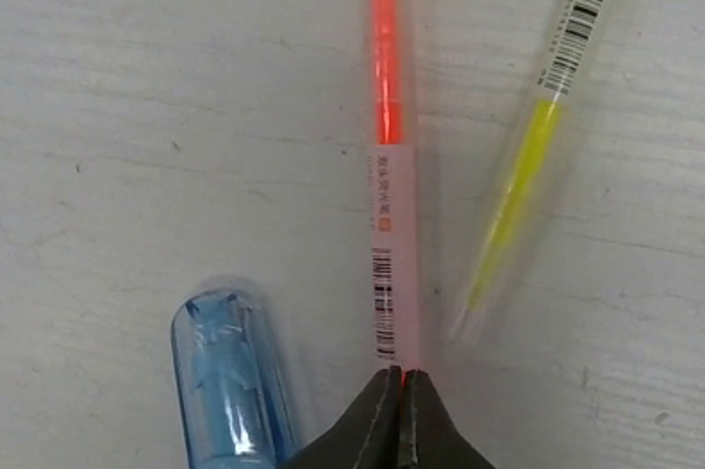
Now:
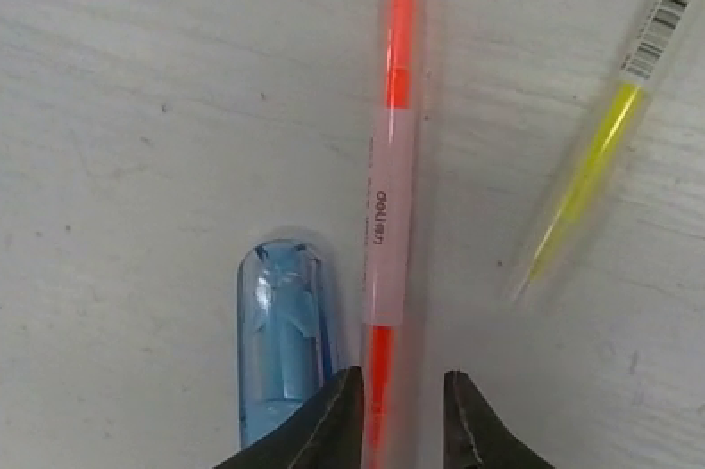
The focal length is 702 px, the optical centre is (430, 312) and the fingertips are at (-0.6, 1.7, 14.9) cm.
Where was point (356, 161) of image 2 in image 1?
[283, 203]
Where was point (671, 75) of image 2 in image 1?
[590, 84]
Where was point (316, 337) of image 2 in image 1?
[257, 389]
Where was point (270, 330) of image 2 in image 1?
[210, 386]
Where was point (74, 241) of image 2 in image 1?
[5, 313]
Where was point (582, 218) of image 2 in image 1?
[516, 238]
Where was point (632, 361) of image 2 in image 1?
[583, 377]
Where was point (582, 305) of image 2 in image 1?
[527, 326]
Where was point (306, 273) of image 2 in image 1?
[239, 324]
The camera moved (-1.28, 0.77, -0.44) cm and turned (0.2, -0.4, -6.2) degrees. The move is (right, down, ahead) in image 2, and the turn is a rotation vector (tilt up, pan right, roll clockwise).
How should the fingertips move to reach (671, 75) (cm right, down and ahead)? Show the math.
Same point in image 1: (590, 84)
Lens distortion: small
Corrected for the turn = (590, 84) rotated by (-0.2, 0.4, 6.2) degrees = (619, 105)
Parallax in x = 619 - 671 = -52 px
Pixels from centre = 619 - 430 = 189 px
Depth = (focal length * move right - pixels from centre * move ahead) / parallax = (702 * (-1.28) - 189 * (-0.44)) / (-52) = (-898.56 - (-83.16)) / (-52) = -815.4 / (-52) = 15.7 cm
Right of the camera = (x - centre x) * depth / focal length = (671 - 430) * 15.7 / 702 = 5.4 cm
Down from the camera = (y - centre y) * depth / focal length = (75 - 312) * 15.7 / 702 = -5.3 cm
Offset = (right, down, depth) - fingertips = (5.4, -5.3, 15.7) - (-0.6, 1.7, 14.9) = (6.0, -7.0, 0.8) cm
Would closing now pinch that exact spot? no
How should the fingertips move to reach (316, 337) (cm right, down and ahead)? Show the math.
Same point in image 1: (257, 389)
Lens distortion: small
Corrected for the turn = (257, 389) rotated by (-0.2, 0.4, 6.2) degrees = (255, 372)
Parallax in x = 255 - 316 = -61 px
Pixels from centre = 255 - 430 = -175 px
Depth = (focal length * move right - pixels from centre * move ahead) / parallax = (702 * (-1.28) - (-175) * (-0.44)) / (-61) = (-898.56 - 77) / (-61) = -975.56 / (-61) = 16.0 cm
Right of the camera = (x - centre x) * depth / focal length = (316 - 430) * 16.0 / 702 = -2.6 cm
Down from the camera = (y - centre y) * depth / focal length = (337 - 312) * 16.0 / 702 = 0.6 cm
Offset = (right, down, depth) - fingertips = (-2.6, 0.6, 16.0) - (-0.6, 1.7, 14.9) = (-2.0, -1.1, 1.1) cm
Would closing now pinch that exact spot? maybe
